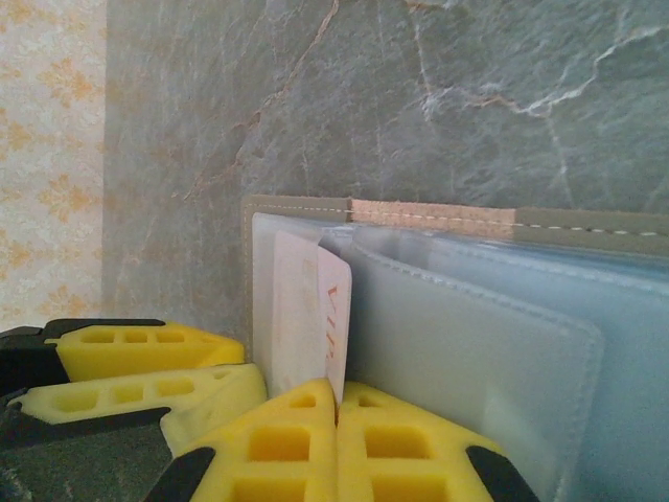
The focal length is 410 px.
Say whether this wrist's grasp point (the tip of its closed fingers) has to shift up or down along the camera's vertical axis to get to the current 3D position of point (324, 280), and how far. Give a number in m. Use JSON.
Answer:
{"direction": "up", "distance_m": 0.027}

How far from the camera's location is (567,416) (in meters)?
0.06

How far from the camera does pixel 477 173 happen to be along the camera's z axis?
8.1 cm

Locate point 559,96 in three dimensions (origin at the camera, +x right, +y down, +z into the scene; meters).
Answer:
(0.037, -0.026, 0.069)

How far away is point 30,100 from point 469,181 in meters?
0.59

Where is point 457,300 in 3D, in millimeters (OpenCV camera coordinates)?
(22, 10, 76)

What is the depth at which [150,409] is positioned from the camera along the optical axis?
10.3 centimetres

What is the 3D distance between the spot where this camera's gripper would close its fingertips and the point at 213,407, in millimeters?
40

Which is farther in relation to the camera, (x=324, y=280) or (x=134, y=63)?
(x=134, y=63)

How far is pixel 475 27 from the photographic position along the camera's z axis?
0.08 m

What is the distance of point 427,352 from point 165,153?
0.23 metres

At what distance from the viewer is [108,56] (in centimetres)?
44.2

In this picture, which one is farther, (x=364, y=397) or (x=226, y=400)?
(x=226, y=400)

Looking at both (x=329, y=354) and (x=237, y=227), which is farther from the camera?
(x=237, y=227)

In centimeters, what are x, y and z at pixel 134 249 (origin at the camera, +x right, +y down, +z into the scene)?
(-17.0, 0.2, 33.8)

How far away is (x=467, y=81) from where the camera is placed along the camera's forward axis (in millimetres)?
83

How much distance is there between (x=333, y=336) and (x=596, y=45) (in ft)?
0.24

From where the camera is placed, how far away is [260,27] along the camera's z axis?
155mm

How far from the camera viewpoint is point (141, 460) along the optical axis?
0.10 meters

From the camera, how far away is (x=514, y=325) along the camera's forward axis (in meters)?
0.07

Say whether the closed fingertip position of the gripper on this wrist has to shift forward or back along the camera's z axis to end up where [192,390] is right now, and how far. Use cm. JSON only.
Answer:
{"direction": "forward", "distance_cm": 2.4}

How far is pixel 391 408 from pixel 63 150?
1.912 feet

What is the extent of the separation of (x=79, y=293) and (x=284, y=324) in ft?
1.76

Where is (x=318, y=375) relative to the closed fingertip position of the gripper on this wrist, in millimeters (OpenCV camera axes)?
(-5, -3, 9)

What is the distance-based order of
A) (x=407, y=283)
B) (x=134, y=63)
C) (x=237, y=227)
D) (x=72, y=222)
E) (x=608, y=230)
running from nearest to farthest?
1. (x=608, y=230)
2. (x=407, y=283)
3. (x=237, y=227)
4. (x=134, y=63)
5. (x=72, y=222)

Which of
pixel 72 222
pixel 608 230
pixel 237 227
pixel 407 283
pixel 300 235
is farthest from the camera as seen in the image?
pixel 72 222

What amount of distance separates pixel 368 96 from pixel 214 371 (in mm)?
92
